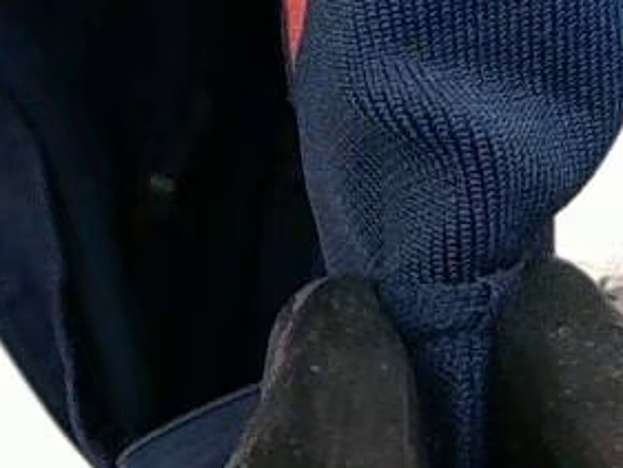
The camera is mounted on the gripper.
is the point at (497, 415) further away than 4.3 cm from cam
Yes
What distance separates the point at (353, 391) from the camera? In centimetres, please. Just the number.
6.4
what is distance of the point at (564, 382) to the camera
In centimetres, please. Just the number.
6.5
